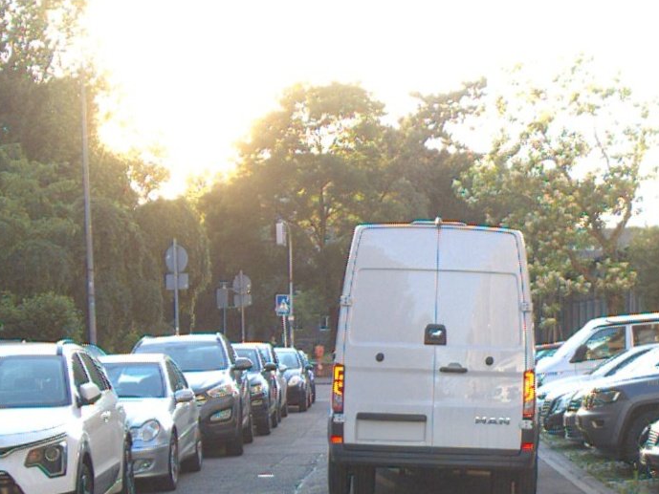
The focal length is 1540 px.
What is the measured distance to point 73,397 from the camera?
12.3 m

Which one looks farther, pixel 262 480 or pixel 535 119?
pixel 535 119

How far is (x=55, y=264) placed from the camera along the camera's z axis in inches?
1661

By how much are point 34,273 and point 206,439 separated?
910 inches

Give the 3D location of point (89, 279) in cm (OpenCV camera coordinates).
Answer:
(-663, 88, 4334)

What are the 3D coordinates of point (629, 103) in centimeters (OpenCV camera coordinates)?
(1224, -557, 6266)

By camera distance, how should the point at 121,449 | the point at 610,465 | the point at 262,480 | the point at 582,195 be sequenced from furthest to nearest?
the point at 582,195
the point at 610,465
the point at 262,480
the point at 121,449

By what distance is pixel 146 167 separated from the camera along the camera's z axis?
225 feet

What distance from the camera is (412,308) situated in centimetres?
1404

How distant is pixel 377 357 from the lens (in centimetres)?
1399

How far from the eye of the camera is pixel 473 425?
1387 centimetres

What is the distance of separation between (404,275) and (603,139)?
164ft

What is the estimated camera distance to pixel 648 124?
62599 mm

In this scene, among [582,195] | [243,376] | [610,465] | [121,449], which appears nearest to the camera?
[121,449]

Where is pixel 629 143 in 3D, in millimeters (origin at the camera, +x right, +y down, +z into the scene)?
(12165, -3999, 62217)

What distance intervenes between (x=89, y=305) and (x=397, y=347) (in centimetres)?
2971

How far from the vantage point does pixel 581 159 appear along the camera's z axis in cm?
6047

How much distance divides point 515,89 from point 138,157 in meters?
16.2

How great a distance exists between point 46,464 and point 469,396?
4.26 metres

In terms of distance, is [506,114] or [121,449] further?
[506,114]

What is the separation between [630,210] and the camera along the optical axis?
64.1 metres

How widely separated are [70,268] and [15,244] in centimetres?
691

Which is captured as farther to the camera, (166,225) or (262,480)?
(166,225)
